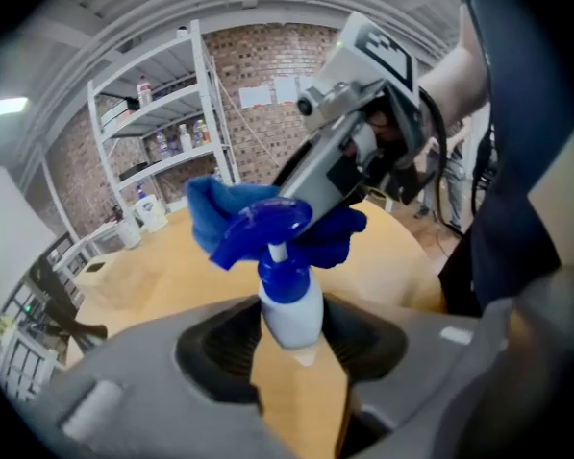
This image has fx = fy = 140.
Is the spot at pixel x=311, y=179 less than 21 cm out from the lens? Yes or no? yes
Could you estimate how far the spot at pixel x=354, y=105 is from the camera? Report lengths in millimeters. 81 mm
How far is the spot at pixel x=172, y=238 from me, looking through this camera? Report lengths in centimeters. 39.9 cm
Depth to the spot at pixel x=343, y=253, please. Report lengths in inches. 4.5 in
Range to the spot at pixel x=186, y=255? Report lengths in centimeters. 31.6 cm
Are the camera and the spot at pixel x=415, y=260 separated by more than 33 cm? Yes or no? no
